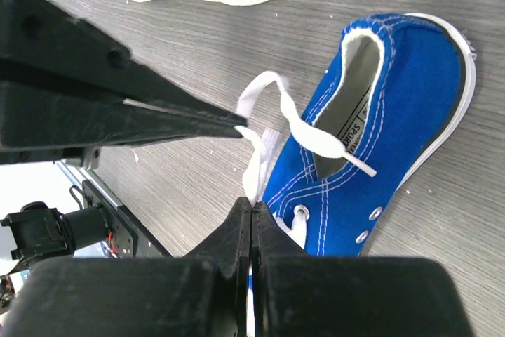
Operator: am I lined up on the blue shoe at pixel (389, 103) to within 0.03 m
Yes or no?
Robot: no
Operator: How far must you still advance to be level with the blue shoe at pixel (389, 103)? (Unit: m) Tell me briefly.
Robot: 0.007 m forward.
